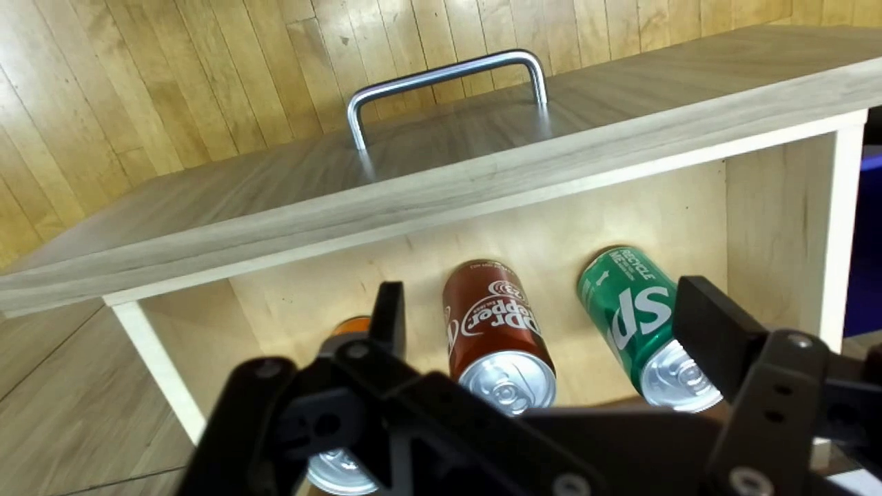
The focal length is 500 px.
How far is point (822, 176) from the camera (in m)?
0.25
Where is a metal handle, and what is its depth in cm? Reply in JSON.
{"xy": [515, 56], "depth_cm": 26.1}
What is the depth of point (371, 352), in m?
0.11
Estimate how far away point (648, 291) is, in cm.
29.0
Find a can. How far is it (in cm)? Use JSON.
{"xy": [497, 352], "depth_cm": 25.5}
